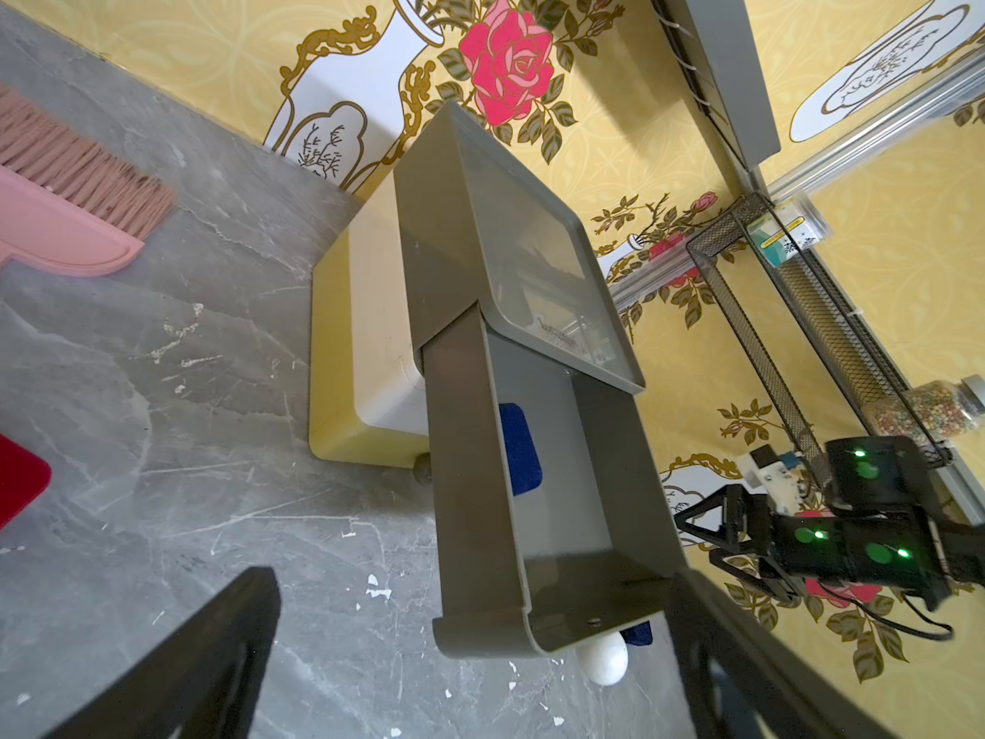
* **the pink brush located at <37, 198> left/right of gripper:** left
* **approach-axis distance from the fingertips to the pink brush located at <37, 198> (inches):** 9.2
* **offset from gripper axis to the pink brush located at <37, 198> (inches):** 11.5 left, 2.1 up
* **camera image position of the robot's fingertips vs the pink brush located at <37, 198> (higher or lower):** lower
